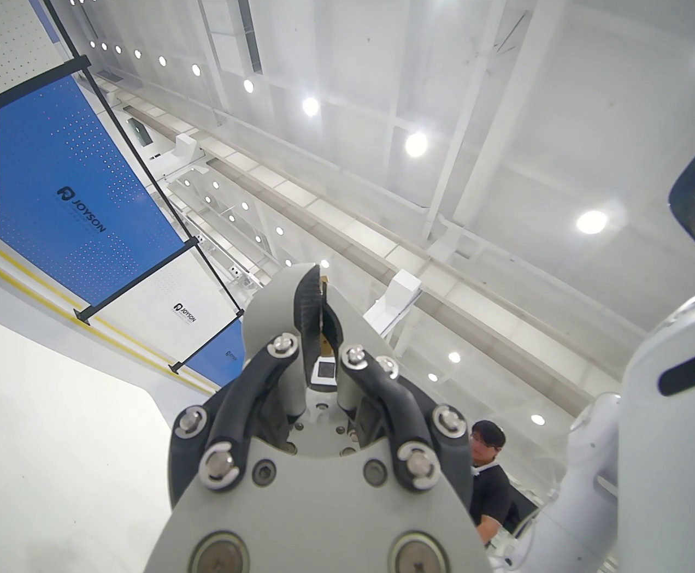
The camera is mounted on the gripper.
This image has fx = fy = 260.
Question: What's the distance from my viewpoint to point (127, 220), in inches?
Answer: 71.0 in.

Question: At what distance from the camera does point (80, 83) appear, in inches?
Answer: 48.8 in.

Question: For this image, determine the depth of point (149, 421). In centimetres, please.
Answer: 51.4 cm.

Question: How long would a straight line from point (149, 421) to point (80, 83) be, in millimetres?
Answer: 1972 mm.

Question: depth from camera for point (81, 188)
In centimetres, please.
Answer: 147.8 cm.

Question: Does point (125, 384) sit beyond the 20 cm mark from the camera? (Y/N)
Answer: Y.

